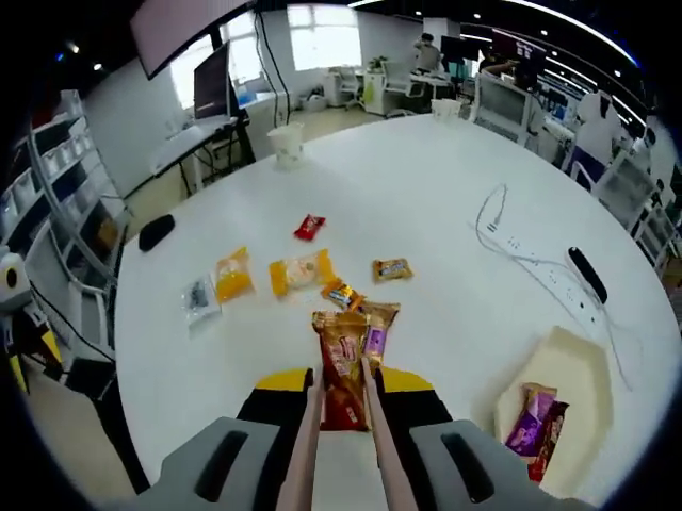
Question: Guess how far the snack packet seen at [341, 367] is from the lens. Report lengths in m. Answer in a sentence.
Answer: Along the camera's viewing axis, the snack packet seen at [341, 367] is 0.124m out.

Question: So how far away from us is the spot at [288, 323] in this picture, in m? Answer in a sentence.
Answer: The spot at [288, 323] is at a depth of 0.225m.

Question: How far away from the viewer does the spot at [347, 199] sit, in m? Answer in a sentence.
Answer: In this image, the depth of the spot at [347, 199] is roughly 0.348m.

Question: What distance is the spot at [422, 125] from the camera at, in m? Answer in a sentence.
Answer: Measured from the camera, the spot at [422, 125] is 0.600m away.

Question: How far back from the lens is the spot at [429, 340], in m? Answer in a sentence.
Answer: By my estimate, the spot at [429, 340] is 0.202m from the camera.

